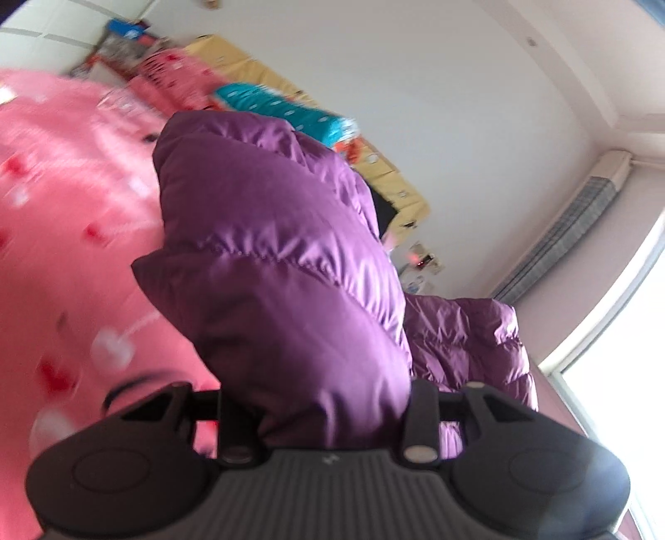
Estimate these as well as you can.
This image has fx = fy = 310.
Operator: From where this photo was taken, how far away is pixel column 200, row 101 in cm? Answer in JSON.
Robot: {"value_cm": 112.1}
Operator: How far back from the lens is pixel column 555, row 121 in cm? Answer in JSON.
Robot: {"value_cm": 146.5}
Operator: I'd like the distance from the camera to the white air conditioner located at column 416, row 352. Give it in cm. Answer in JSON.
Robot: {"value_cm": null}
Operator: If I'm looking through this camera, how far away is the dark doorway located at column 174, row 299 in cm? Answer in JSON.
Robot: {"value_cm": null}
